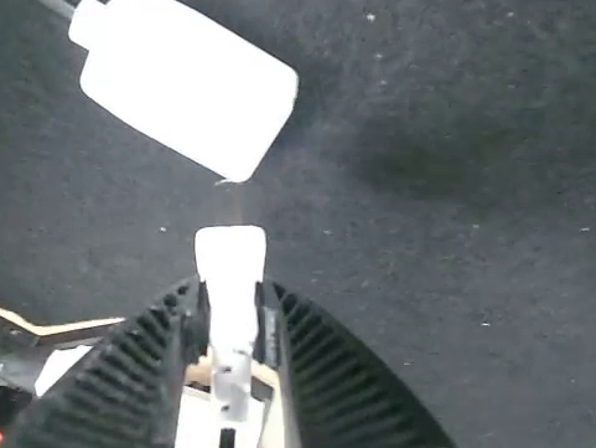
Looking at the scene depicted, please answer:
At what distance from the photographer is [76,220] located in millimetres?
191

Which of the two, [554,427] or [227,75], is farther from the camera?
[554,427]

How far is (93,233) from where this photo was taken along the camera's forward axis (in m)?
0.194

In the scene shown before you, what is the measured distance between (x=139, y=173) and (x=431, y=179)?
0.090 m

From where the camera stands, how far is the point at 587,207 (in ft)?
0.558

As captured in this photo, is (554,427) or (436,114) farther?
(554,427)

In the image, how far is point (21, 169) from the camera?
0.179 m

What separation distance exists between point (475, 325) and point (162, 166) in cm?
12.4

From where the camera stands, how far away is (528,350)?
0.700ft

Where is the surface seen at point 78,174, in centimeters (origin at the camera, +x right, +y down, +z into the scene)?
(-7.1, -1.6, 17.8)

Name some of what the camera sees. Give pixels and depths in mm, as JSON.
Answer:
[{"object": "white plug", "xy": [231, 257], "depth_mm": 122}, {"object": "outlet socket", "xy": [186, 97], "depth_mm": 131}]

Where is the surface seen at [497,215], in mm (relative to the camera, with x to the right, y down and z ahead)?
(60, -3, 175)

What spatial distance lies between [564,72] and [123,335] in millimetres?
122

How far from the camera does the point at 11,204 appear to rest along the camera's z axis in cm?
18.9

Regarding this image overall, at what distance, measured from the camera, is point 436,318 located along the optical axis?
20.7 centimetres

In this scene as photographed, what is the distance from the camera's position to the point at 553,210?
0.564ft

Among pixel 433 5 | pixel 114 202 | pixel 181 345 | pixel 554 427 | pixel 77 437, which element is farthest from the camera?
pixel 554 427

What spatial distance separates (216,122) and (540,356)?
6.08 inches
